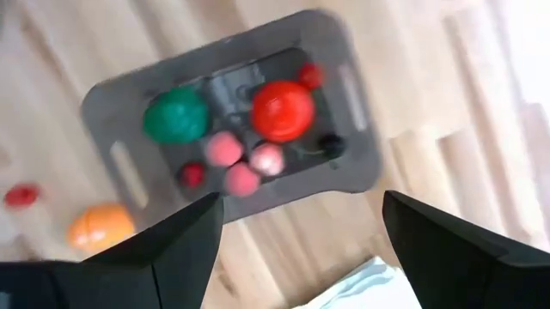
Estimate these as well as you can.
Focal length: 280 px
(1) On a slide of this picture viewed from its reverse side, which way from the small red berry at x=21, y=196 is the red ball at x=284, y=106, right or left?
Solution: left
(2) Counting sideways only, which of the small red berry at x=21, y=196 or the red ball at x=284, y=106 sits farther from the left side of the frame?
Solution: the red ball
